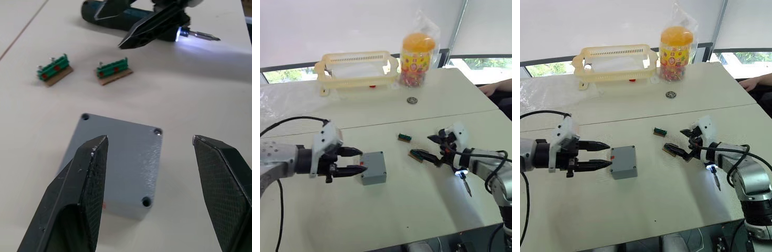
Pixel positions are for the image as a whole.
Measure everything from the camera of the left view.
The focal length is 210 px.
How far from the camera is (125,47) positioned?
0.246 metres

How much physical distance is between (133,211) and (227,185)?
120 millimetres

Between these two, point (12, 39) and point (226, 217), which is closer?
point (226, 217)

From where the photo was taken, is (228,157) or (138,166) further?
(138,166)

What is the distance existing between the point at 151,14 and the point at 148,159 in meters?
0.164

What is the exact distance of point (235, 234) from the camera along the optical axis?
6.0 cm

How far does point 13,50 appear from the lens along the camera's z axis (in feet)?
1.057

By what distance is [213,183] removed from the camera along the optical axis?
75 mm

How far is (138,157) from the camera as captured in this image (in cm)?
16.9

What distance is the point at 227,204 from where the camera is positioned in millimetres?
65

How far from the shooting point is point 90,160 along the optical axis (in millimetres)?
71

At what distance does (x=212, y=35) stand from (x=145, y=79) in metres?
0.177

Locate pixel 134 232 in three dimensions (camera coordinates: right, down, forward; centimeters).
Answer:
(0.8, 9.6, 18.5)

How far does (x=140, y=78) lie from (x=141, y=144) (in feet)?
0.489

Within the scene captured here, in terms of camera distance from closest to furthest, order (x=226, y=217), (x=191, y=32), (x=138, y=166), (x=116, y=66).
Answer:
(x=226, y=217), (x=138, y=166), (x=116, y=66), (x=191, y=32)

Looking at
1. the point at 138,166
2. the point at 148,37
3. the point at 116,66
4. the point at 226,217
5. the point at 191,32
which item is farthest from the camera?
the point at 191,32

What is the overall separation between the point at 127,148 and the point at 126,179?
2.6 centimetres

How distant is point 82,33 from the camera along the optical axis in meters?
0.350

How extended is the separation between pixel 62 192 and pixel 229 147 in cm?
6.0

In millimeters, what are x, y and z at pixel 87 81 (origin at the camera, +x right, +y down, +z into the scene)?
(-53, -62, 290)

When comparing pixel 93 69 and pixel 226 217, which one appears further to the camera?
pixel 93 69

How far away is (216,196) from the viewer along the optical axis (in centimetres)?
7.3

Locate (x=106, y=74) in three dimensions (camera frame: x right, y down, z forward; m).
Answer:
(-0.027, -0.072, 0.288)
